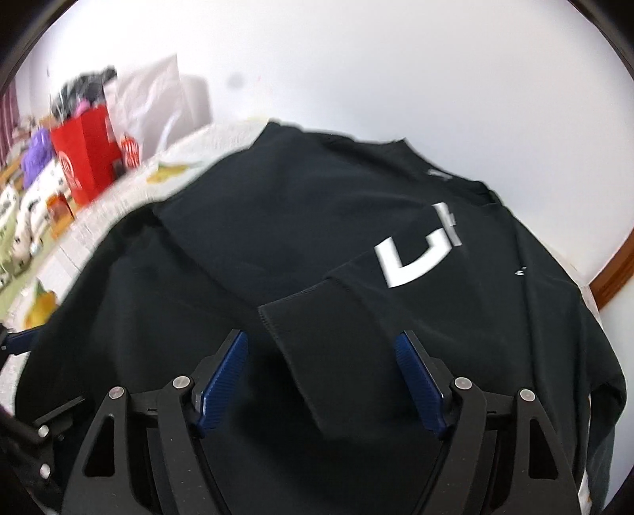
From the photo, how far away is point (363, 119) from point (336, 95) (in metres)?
0.06

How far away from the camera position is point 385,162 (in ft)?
1.05

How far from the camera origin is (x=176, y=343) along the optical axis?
5.18 inches

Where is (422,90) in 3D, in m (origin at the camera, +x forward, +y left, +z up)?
(0.272, -0.154, 0.270)

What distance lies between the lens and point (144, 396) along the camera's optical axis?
0.06 m

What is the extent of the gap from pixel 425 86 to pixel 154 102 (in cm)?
49.2

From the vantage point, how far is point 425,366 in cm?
8.5

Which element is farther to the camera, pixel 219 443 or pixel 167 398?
pixel 219 443

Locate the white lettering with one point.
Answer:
(424, 265)

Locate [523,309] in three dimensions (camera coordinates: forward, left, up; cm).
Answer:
(21.3, -24.0, -4.8)

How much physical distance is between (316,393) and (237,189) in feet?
0.63

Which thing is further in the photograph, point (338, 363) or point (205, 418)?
point (338, 363)

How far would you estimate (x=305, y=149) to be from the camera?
299 millimetres

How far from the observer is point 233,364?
9.6cm

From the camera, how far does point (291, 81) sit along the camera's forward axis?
32.9cm

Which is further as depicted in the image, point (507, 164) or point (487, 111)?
point (507, 164)

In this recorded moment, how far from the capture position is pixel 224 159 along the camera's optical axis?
264 millimetres
